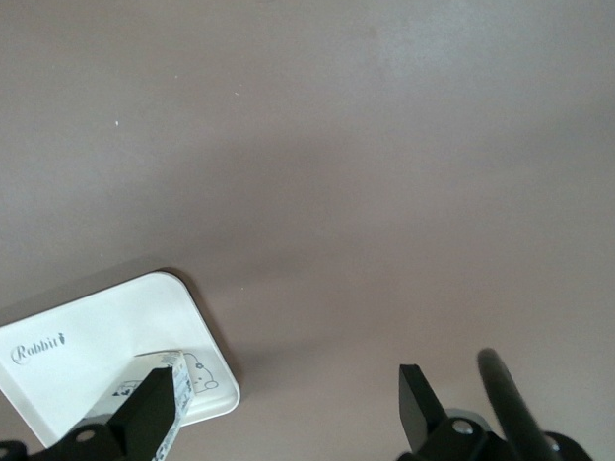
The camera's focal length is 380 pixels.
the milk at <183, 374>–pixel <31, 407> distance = 24 cm
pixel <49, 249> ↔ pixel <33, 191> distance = 7 cm
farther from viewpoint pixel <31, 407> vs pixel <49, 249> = Pixel <31, 407>
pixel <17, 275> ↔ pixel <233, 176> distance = 31 cm
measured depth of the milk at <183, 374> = 49 cm
